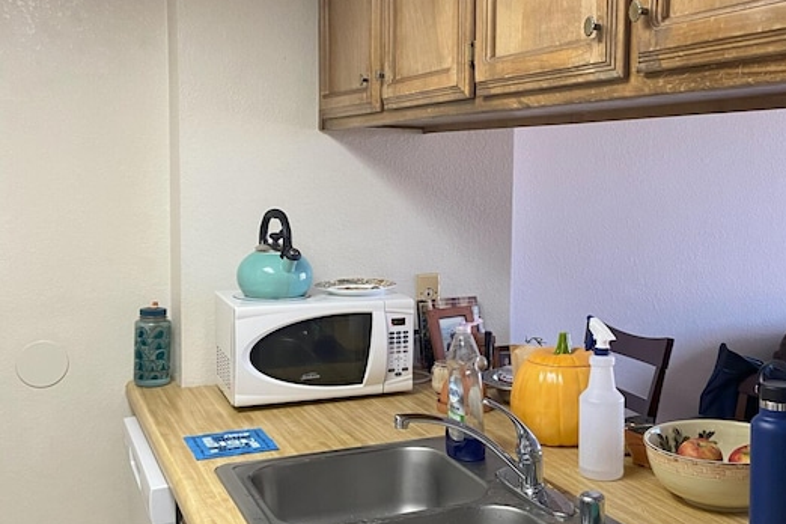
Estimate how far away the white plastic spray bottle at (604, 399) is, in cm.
176.7
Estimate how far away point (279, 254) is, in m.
2.305
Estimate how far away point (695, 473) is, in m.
1.574
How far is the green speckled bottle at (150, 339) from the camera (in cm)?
248.0
